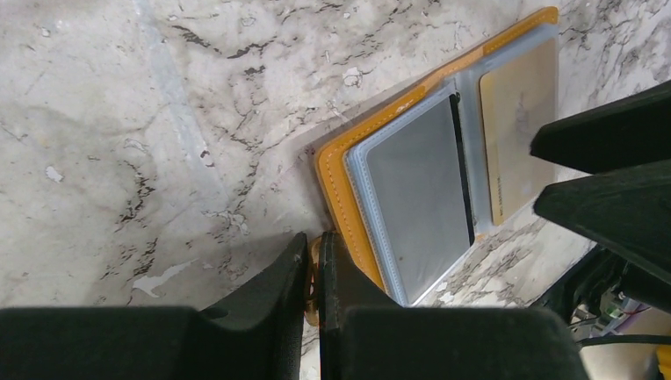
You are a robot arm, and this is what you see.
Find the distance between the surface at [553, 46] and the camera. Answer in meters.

Looks like 0.19 meters.

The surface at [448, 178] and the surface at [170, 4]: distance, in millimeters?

Best guess: 128 millimeters.

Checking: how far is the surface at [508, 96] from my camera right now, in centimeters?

Depth: 18 centimeters.

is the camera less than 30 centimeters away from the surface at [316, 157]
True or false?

true

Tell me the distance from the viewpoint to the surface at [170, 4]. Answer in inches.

The camera is 4 inches from the surface at [170, 4].

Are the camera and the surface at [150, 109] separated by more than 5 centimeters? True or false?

true

